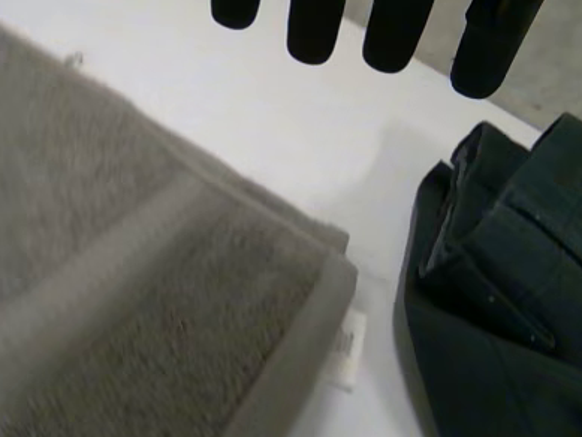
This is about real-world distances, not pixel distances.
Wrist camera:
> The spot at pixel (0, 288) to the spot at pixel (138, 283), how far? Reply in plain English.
The distance separating the spot at pixel (0, 288) and the spot at pixel (138, 283) is roughly 68 millimeters.
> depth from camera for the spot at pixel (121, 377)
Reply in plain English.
The z-distance from the camera to the spot at pixel (121, 377) is 263 millimeters.
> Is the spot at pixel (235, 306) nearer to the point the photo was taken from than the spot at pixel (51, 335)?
nope
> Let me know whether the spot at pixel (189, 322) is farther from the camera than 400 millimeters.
nope
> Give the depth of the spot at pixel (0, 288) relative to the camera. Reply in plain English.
The photo places the spot at pixel (0, 288) at a depth of 264 millimeters.
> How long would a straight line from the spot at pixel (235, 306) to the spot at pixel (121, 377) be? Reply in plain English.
Taking depth into account, the spot at pixel (235, 306) and the spot at pixel (121, 377) are 76 millimeters apart.
